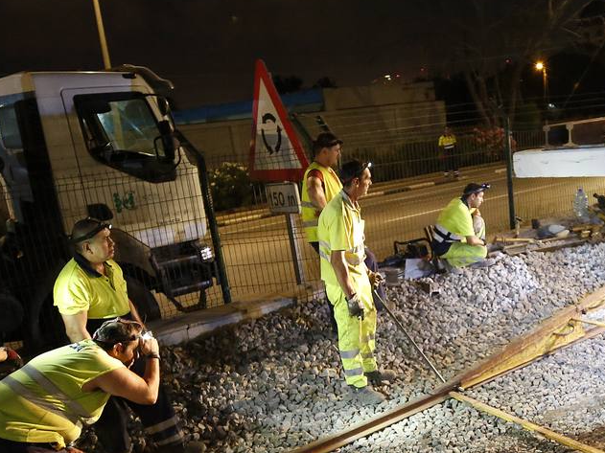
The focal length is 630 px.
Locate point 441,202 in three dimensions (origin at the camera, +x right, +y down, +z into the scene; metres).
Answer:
(3.32, -0.57, 14.68)

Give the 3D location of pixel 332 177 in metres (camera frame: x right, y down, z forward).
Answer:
(0.30, -0.43, 5.72)

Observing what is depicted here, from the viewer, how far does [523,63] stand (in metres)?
25.6

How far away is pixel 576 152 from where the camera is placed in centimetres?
525

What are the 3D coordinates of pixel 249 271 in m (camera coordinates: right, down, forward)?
(-0.68, 0.68, 9.83)

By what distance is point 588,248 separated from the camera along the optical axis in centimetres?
781

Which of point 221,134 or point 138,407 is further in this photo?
point 221,134

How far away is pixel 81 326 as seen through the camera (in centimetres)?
457

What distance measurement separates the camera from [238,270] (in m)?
9.97

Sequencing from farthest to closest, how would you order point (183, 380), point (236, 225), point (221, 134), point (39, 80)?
point (221, 134) > point (236, 225) > point (39, 80) > point (183, 380)

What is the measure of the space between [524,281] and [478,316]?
0.97 m

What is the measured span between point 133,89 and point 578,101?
30.5 metres

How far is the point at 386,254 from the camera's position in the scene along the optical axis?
32.7 ft

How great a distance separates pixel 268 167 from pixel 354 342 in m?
1.65

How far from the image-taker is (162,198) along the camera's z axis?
24.3ft

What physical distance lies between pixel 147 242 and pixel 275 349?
6.51 feet

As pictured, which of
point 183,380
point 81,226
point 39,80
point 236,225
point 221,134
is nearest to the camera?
point 81,226

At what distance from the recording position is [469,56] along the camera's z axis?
25260 millimetres

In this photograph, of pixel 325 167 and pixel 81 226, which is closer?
pixel 81 226

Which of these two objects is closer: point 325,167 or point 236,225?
point 325,167

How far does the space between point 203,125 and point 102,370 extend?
1812 cm

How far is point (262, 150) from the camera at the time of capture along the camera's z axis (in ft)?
18.6

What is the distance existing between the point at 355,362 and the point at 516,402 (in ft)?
4.51
